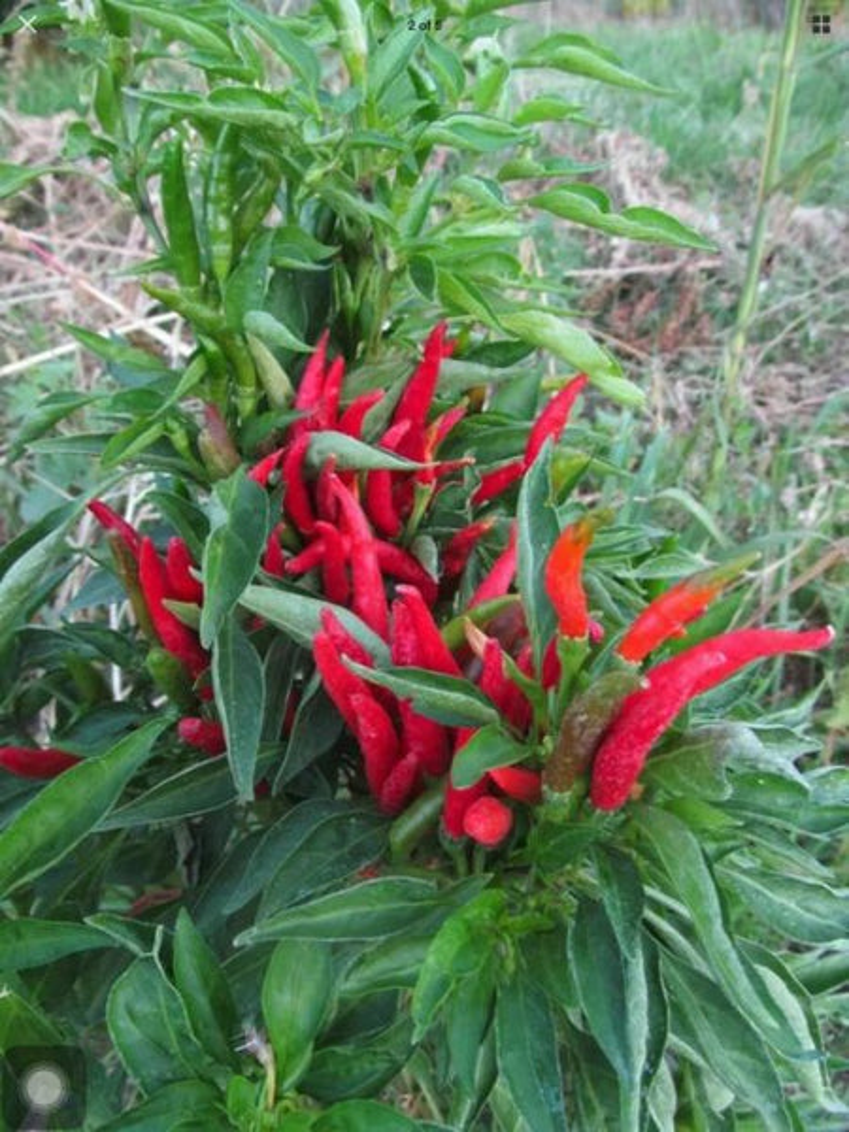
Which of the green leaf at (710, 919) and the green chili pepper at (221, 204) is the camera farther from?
The green chili pepper.

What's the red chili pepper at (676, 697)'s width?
1.3 cm.

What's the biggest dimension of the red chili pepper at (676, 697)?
7.3 cm.

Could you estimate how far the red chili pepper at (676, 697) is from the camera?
49.2 cm.

